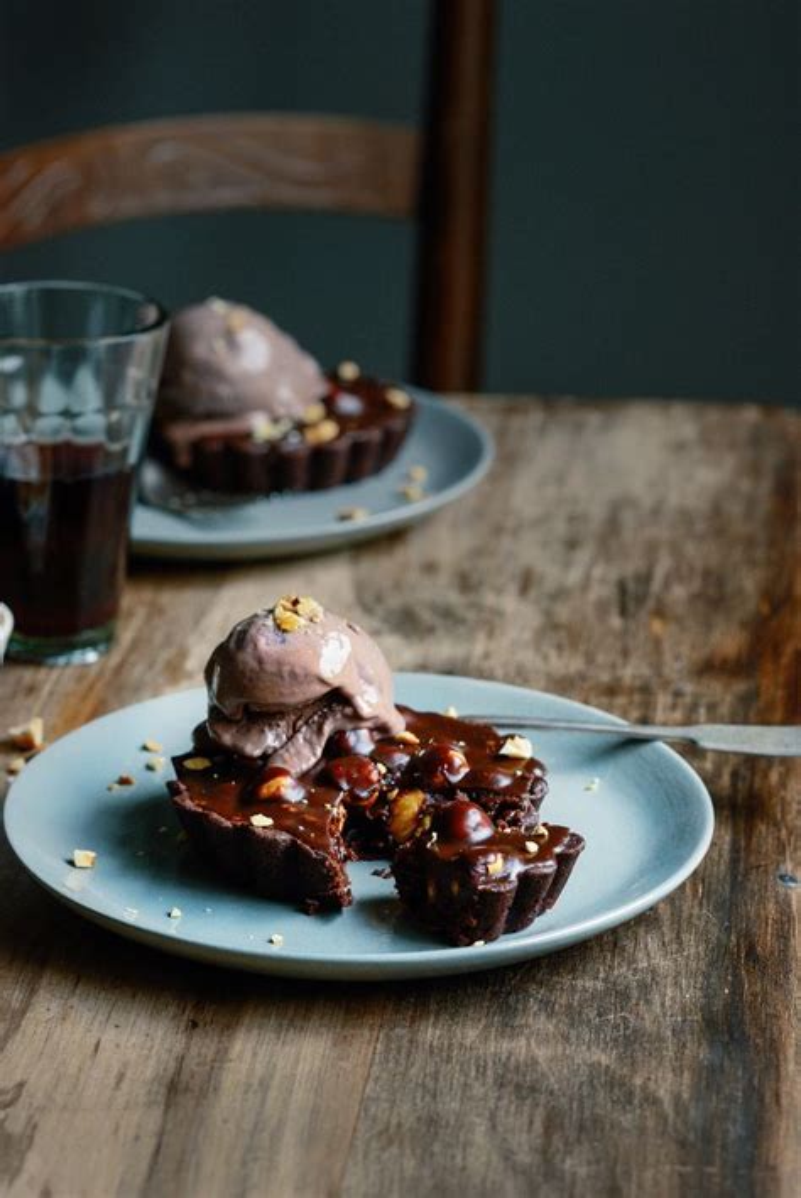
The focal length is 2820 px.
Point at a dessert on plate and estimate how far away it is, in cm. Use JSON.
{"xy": [362, 784], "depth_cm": 83.9}
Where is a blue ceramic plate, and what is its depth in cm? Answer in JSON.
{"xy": [321, 509], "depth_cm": 117.0}
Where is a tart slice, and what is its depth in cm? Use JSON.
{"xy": [482, 874], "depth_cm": 78.6}
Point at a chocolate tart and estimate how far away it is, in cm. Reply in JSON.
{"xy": [347, 803], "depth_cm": 83.5}
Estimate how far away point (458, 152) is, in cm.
143.0
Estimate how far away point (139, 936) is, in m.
0.797
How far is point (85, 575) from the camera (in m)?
1.026
